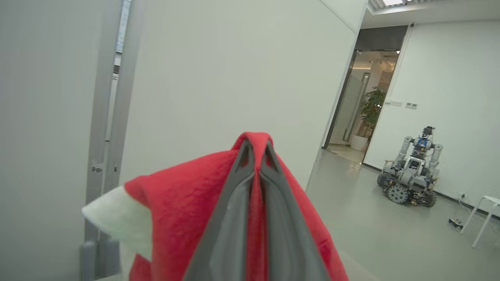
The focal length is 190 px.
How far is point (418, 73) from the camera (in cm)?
286.5
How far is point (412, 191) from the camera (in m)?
2.187
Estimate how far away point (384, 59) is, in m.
3.504
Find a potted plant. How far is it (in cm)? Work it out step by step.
Pixel: (375, 96)
Endpoints: (358, 150), (377, 87)
Size in the image = √((377 − 358)² + (150 − 87)²) = 66 px
True size ≈ 130.2 cm
Depth = focal length × true size ÷ size in the image = 190 × 130.2 ÷ 66 = 374.8 cm
